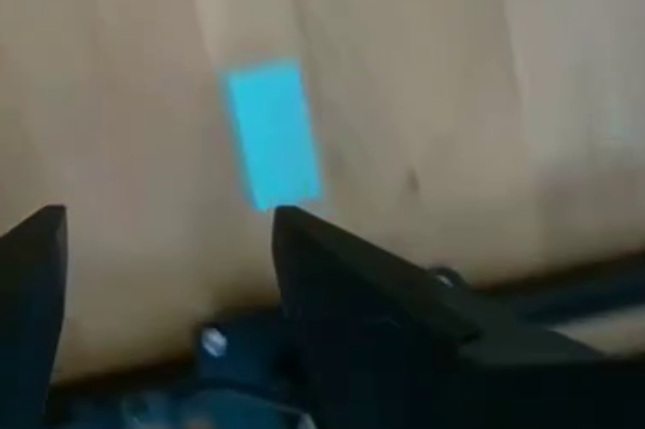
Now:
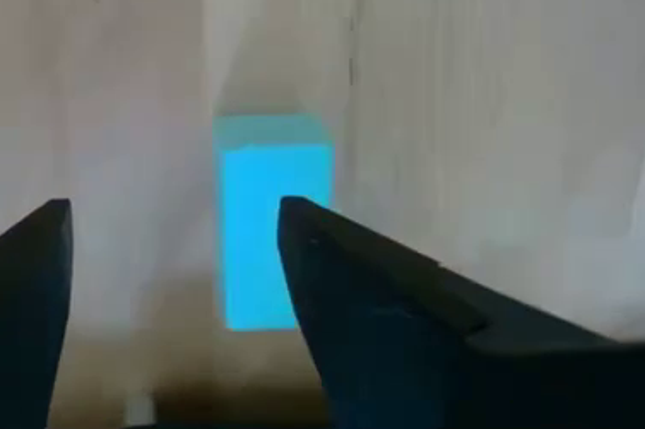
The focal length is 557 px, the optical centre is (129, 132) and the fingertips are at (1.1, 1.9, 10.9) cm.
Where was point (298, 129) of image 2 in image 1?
[274, 64]
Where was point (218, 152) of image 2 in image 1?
[223, 87]
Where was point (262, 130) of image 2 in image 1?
[250, 68]
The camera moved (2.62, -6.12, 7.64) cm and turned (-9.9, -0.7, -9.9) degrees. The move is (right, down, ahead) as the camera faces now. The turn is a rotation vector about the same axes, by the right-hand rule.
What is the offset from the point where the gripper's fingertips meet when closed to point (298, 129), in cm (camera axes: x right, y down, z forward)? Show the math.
In image 1: (274, 64)
Lens distortion: small
With the camera's turn undone = (274, 64) rotated by (9.9, 0.7, 9.9) degrees = (305, -9)
Disparity in y = -9 - 129 = -138 px
Pixels from centre = -9 - 132 = -141 px
Depth = (focal length × move down - pixels from centre × move ahead) / disparity = (557 × (-6.12) - (-141) × 7.64) / (-138) = (-3408.84 - (-1077.24)) / (-138) = -2331.6 / (-138) = 16.9 cm
Right of the camera = (x - centre x) × depth / focal length = (298 - 129) × 16.9 / 557 = 5.1 cm
Down from the camera = (y - centre y) × depth / focal length = (129 - 132) × 16.9 / 557 = -0.1 cm
Offset = (right, down, depth) - fingertips = (5.1, -0.1, 16.9) - (1.1, 1.9, 10.9) = (4.0, -2.0, 6.0) cm
Would closing now pinch that exact spot? no
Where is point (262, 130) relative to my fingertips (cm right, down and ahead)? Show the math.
In image 1: (250, 68)
Lens distortion: small
With the camera's turn undone = (250, 68) rotated by (9.9, 0.7, 9.9) degrees = (279, -9)
Disparity in y = -9 - 130 = -139 px
Pixels from centre = -9 - 132 = -141 px
Depth = (focal length × move down - pixels from centre × move ahead) / disparity = (557 × (-6.12) - (-141) × 7.64) / (-139) = (-3408.84 - (-1077.24)) / (-139) = -2331.6 / (-139) = 16.8 cm
Right of the camera = (x - centre x) × depth / focal length = (262 - 129) × 16.8 / 557 = 4.0 cm
Down from the camera = (y - centre y) × depth / focal length = (130 - 132) × 16.8 / 557 = -0.1 cm
Offset = (right, down, depth) - fingertips = (4.0, -0.1, 16.8) - (1.1, 1.9, 10.9) = (2.9, -2.0, 5.9) cm
Would closing now pinch that exact spot? no
